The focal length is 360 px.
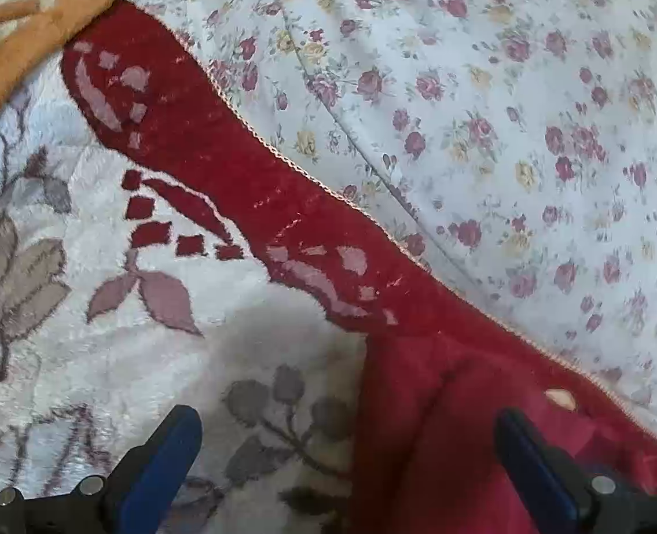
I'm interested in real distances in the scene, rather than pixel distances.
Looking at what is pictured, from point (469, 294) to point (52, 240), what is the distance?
1.190 ft

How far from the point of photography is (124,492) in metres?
0.058

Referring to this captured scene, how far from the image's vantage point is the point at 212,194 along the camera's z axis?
27.8 cm

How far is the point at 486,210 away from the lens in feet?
1.000

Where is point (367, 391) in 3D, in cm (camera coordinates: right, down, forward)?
(2.0, 6.5, 17.6)

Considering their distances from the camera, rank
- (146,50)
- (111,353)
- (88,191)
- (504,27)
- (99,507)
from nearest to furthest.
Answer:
(99,507) < (111,353) < (88,191) < (146,50) < (504,27)

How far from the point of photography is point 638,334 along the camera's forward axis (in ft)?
0.954

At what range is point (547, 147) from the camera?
282 millimetres

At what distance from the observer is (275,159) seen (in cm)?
32.6

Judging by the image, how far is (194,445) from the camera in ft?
0.319

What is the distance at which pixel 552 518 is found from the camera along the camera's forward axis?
0.182 feet

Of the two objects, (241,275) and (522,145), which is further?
(522,145)

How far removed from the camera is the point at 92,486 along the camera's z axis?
2.30 inches

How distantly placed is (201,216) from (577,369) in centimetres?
41.7

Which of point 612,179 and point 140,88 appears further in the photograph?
point 612,179

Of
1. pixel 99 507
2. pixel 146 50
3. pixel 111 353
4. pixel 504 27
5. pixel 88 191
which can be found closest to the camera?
pixel 99 507

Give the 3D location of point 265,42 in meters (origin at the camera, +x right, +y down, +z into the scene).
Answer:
(-0.065, -0.227, 0.303)

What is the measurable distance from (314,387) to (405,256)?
182mm

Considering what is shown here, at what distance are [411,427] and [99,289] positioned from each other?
19.8cm

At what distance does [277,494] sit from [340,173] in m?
0.274

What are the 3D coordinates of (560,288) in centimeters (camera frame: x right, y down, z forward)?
(23.3, 1.7, 30.5)

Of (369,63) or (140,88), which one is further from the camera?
(369,63)

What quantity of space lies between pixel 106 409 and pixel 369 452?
132 mm
